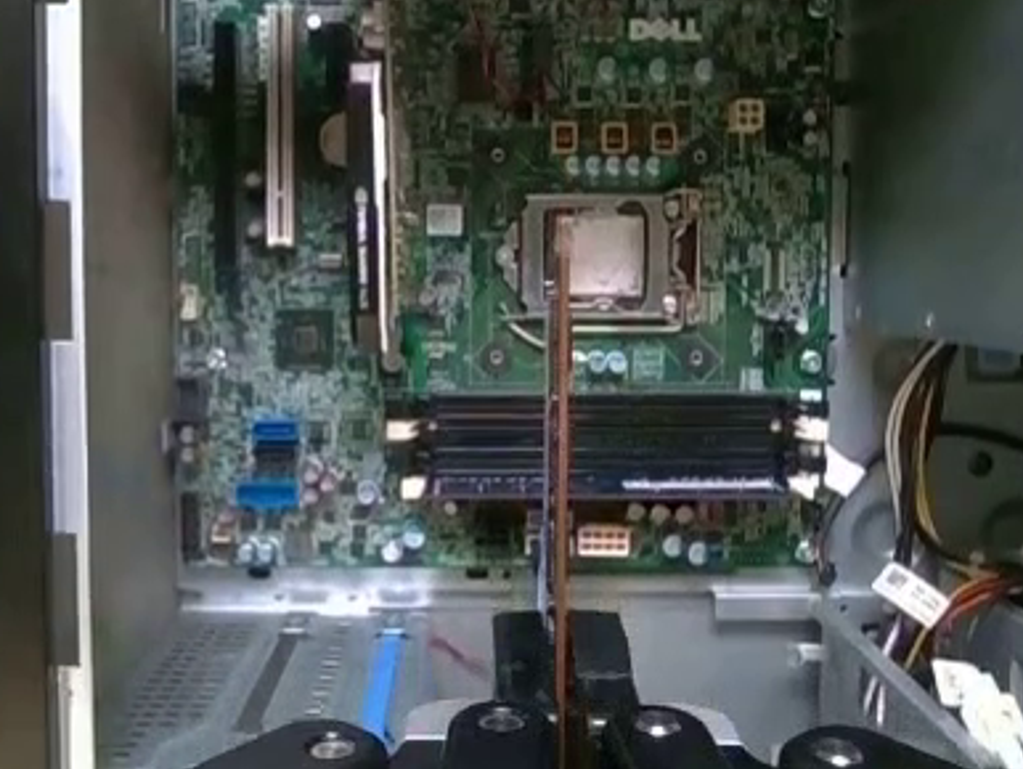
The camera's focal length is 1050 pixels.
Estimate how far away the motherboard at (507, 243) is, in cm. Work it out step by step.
Physical size ≈ 24.4 cm
Edge pixels: (175, 239), (827, 247)
Size in pixels = sqrt((827 - 175)^2 + (247 - 239)^2) = 652 px
Distance from the camera = focal length * physical size / size in pixels = 1050 * 24.4 / 652 = 39.3 cm
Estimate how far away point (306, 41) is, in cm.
38.5
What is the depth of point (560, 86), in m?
0.389
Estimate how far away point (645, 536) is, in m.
0.397
